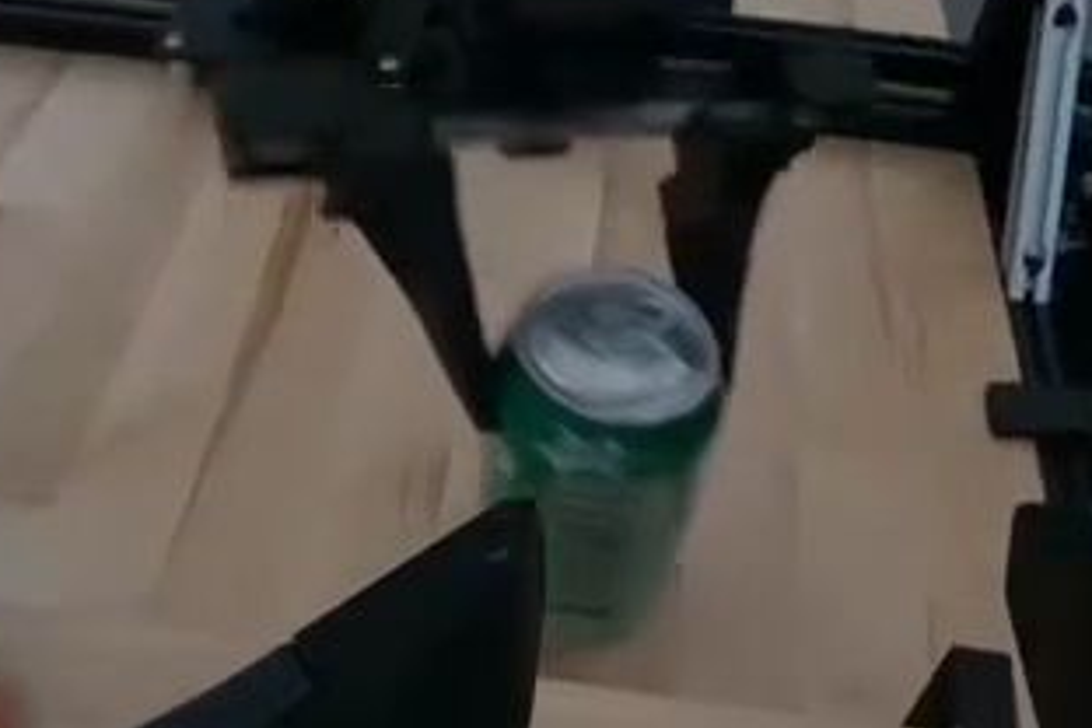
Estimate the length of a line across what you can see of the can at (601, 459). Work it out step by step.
True size ≈ 5.5 cm
Opposite edges: (490, 446), (699, 471)
Size in the image = sqrt((699 - 490)^2 + (471 - 446)^2) = 210 px
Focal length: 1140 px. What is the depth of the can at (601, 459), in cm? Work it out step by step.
Distance = focal length * true size / size in the image = 1140 * 5.5 / 210 = 29.9 cm
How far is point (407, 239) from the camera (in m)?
0.28
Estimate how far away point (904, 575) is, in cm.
43.0
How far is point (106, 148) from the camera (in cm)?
52.9
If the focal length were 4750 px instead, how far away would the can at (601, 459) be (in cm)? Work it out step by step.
Distance = focal length * true size / size in the image = 4750 * 5.5 / 210 = 124.4 cm
